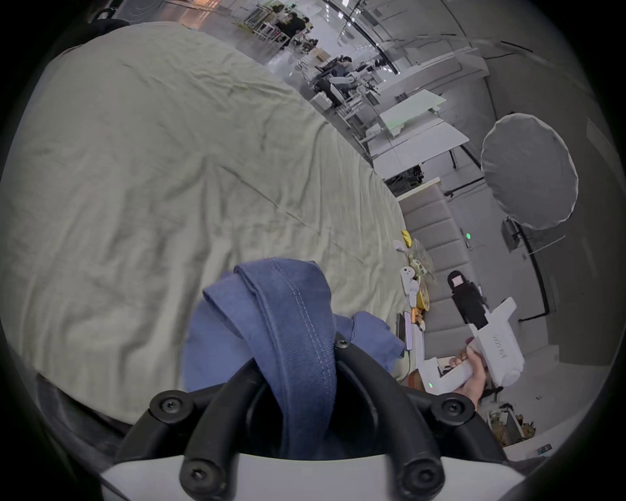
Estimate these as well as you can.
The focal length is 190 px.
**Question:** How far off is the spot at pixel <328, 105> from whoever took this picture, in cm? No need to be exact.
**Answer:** 257 centimetres.

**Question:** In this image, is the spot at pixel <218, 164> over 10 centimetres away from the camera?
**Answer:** Yes.

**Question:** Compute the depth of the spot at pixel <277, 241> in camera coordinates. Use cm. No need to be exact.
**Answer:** 31 centimetres.

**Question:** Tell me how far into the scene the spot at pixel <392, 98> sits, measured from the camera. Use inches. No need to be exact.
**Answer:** 148 inches.

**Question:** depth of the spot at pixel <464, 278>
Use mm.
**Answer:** 258 millimetres.

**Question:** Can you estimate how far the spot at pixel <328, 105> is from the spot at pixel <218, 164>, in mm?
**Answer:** 3339 millimetres.

